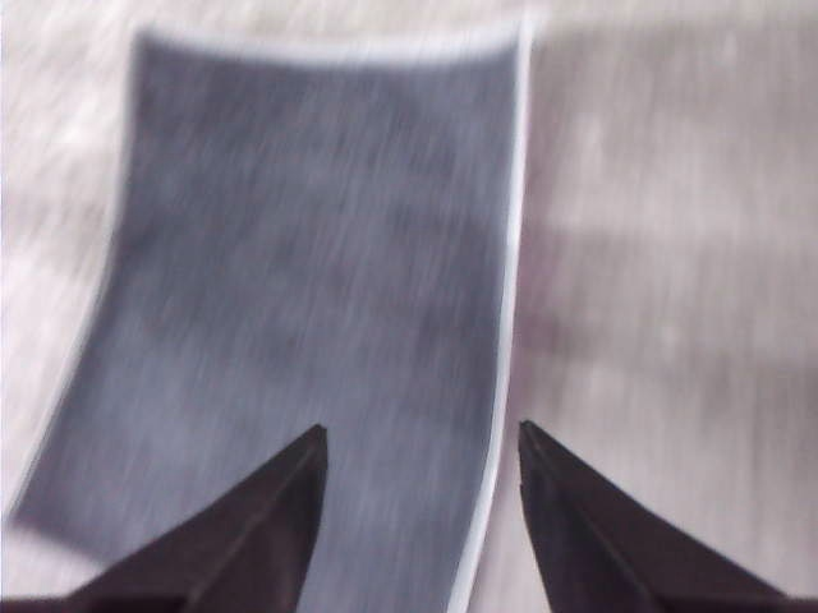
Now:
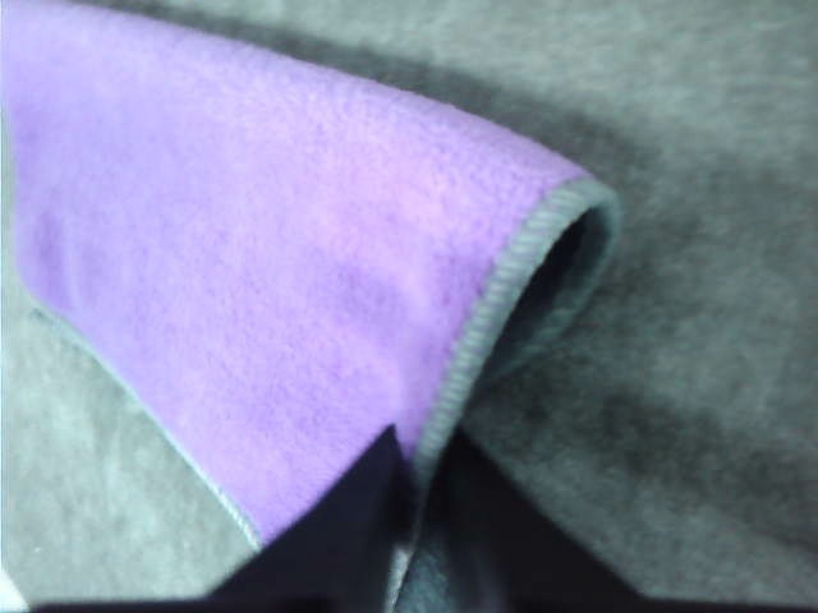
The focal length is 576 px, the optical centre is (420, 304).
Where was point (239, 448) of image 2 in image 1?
out of view
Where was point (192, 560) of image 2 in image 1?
out of view
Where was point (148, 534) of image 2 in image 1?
out of view
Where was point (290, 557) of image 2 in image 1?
on the gripper
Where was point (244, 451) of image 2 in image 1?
out of view
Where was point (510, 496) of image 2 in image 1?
on the gripper
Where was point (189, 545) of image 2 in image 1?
out of view
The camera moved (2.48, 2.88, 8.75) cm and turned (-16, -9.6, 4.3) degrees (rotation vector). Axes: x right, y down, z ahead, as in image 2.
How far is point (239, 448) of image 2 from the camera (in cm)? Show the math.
Same point in image 1: out of view, so can't triangulate
Depth by eye ≈ 16.0 cm
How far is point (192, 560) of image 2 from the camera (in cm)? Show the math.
Same point in image 1: out of view, so can't triangulate
Depth by eye ≈ 20.1 cm
